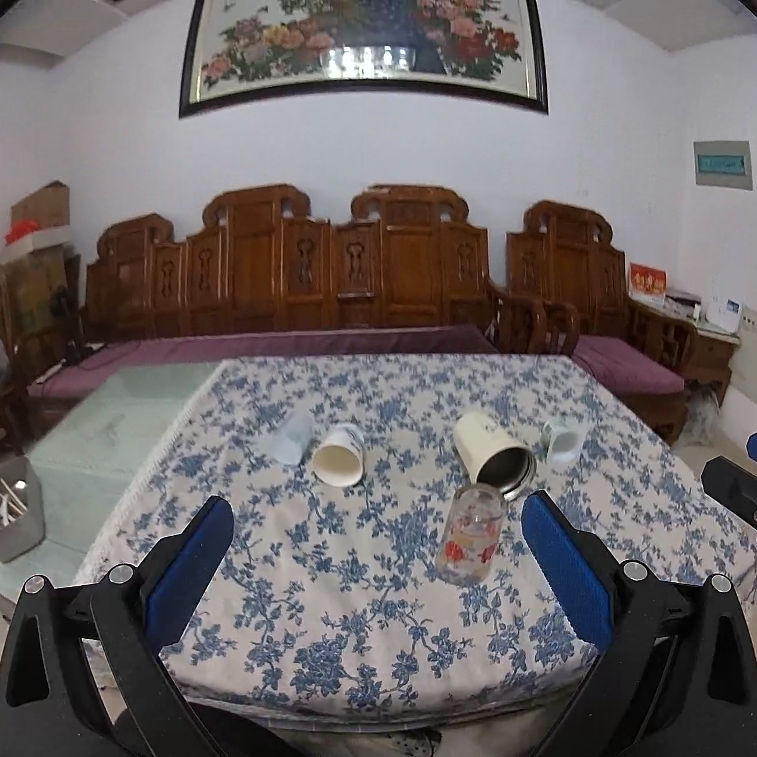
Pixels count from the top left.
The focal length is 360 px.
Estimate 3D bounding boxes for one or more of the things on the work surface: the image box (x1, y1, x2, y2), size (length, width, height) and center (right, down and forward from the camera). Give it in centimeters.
clear glass jar: [435, 483, 506, 586]; [5.8, 5.3, 10.3]; [9.2, 16.8, 33.5] cm

